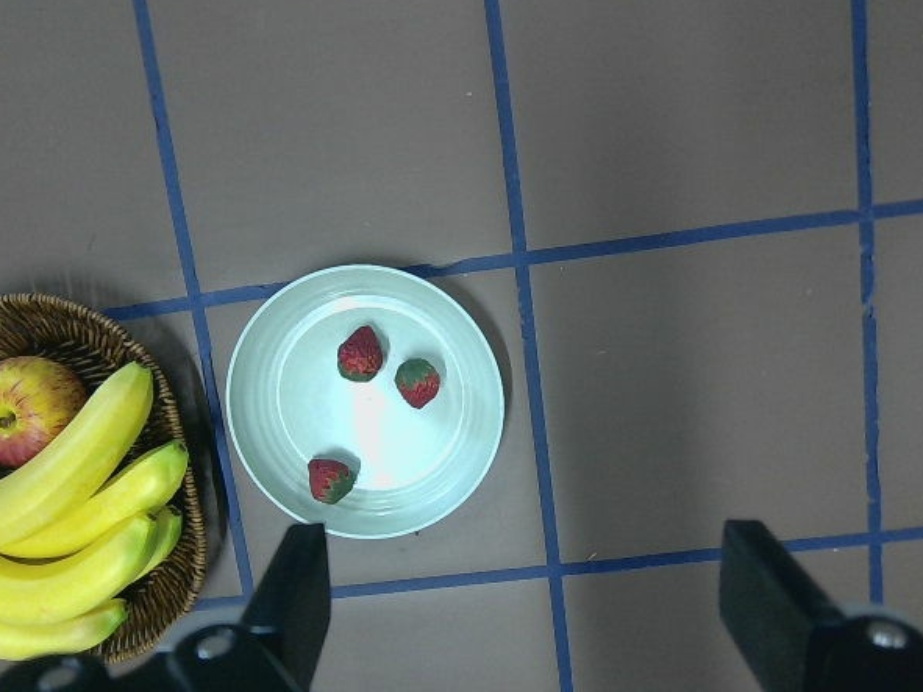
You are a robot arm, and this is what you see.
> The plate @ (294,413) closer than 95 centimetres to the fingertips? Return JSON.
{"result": true}
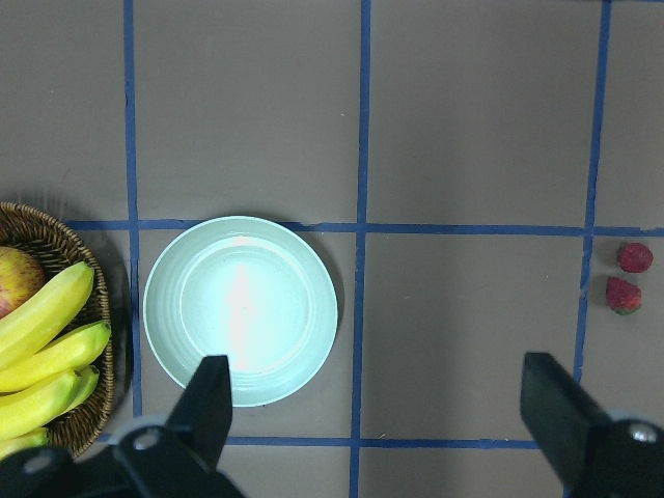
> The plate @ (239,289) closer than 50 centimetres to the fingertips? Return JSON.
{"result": true}
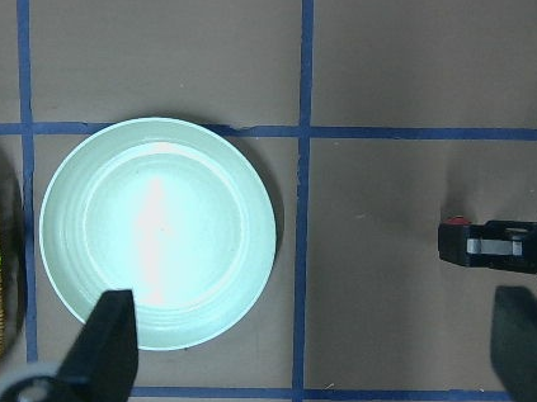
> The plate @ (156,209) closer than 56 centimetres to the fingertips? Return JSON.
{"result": true}
